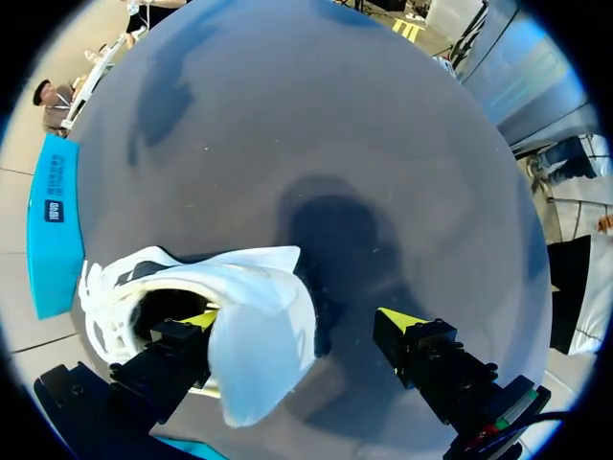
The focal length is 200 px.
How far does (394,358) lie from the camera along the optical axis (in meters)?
0.07

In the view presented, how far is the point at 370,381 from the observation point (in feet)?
0.51

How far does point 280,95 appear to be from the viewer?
0.17 meters

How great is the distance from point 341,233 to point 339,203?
0.080ft

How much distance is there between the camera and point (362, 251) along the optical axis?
160mm

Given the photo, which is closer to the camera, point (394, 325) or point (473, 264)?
point (394, 325)

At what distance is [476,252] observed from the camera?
147 millimetres

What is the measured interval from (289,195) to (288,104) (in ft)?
0.31

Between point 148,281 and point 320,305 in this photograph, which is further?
point 320,305

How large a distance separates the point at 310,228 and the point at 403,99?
168mm

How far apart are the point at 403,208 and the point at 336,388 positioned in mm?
184

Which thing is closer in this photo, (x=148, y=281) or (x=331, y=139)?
(x=148, y=281)

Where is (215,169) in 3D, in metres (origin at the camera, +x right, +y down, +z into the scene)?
(-0.086, -0.063, 0.175)

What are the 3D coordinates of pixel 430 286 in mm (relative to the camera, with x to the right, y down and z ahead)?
(113, 46, 153)

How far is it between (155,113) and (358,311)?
35.2 cm

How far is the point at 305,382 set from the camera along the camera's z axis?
16.1cm

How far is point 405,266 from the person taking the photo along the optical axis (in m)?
0.16

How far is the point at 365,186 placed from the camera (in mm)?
161

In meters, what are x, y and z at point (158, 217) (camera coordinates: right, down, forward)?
(-0.162, -0.019, 0.181)

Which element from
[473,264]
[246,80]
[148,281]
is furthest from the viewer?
[246,80]

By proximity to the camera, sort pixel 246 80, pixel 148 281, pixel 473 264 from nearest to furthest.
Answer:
1. pixel 148 281
2. pixel 473 264
3. pixel 246 80

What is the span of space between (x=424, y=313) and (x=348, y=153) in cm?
16.1

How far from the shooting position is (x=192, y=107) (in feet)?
0.60
